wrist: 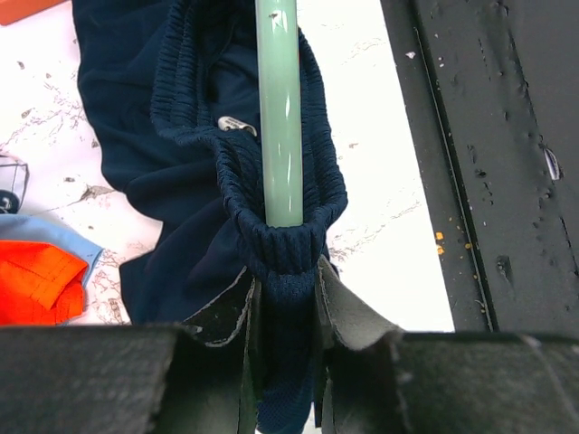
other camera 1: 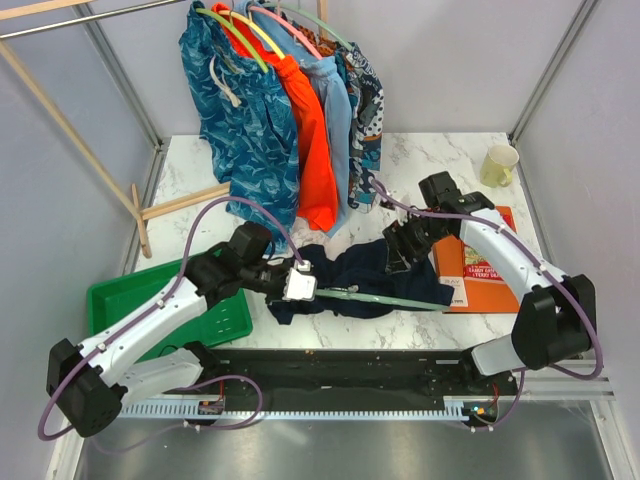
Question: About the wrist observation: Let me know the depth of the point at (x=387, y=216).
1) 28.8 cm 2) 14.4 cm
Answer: 1)

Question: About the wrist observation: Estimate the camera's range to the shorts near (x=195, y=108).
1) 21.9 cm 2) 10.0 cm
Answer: 1)

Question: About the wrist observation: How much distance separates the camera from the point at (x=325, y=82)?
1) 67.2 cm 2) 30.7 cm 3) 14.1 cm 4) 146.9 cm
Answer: 2)

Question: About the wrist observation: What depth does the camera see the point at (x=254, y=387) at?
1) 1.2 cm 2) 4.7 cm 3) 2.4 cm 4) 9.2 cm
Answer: 4)

